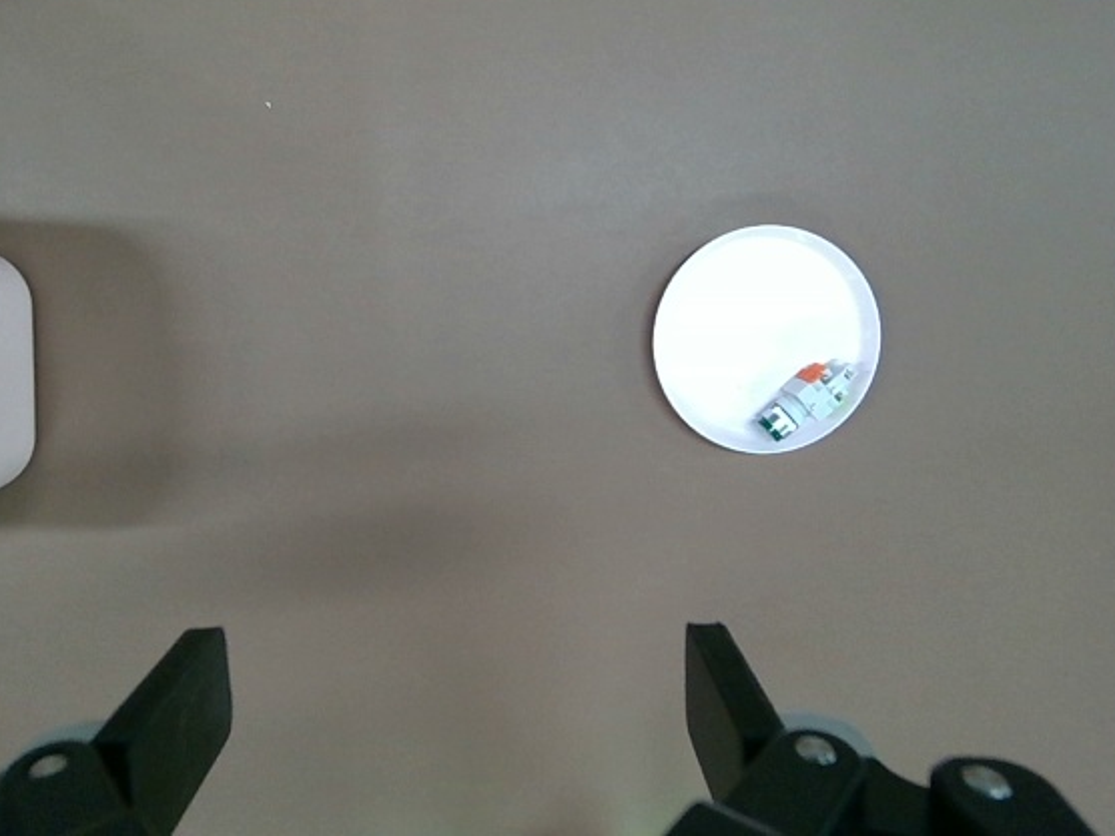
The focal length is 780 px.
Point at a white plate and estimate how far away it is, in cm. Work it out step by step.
Pixel: (769, 299)
Edges: (654, 338), (879, 338)
Span in the image = 879 - 654 = 225 px
True span ≈ 18.3 cm
Distance from the camera = focal length × true span / span in the image = 780 × 18.3 / 225 = 63.4 cm
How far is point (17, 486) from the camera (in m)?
0.649
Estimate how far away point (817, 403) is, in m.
0.611
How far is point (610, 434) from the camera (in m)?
0.647
